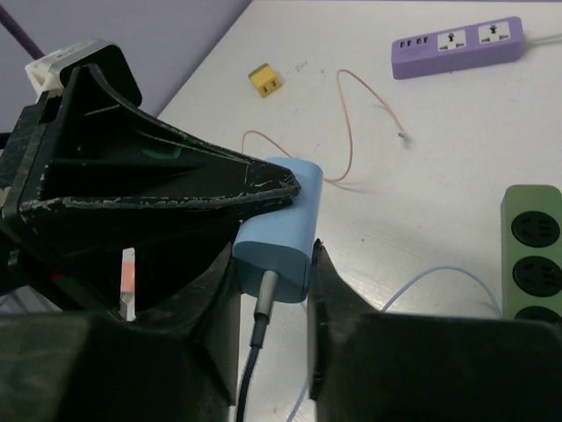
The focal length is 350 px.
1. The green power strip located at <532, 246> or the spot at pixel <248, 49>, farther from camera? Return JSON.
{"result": "spot at pixel <248, 49>"}
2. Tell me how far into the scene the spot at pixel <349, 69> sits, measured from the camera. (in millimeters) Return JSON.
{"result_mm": 547}
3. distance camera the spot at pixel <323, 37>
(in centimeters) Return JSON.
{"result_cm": 61.3}
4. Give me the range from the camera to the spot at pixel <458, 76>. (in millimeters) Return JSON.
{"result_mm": 463}
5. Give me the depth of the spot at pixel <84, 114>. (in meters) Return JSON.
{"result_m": 0.137}
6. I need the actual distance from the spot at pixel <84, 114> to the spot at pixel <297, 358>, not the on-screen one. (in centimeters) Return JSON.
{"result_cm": 31.5}
